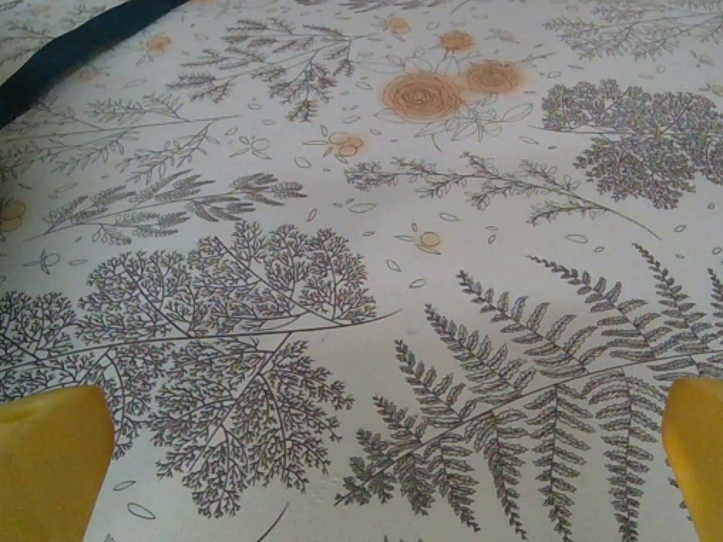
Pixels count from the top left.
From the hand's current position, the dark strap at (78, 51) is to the left.
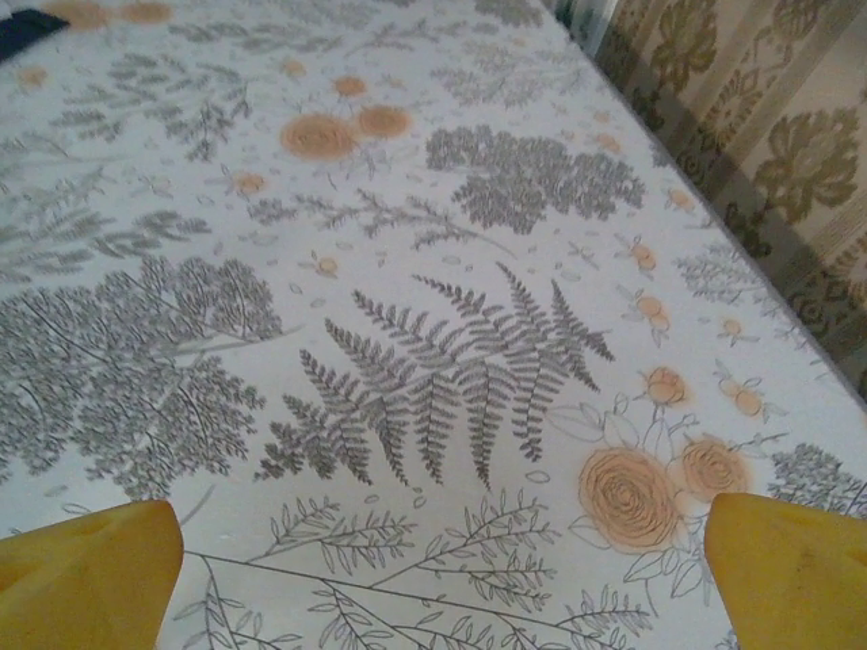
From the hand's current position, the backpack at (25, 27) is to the left.
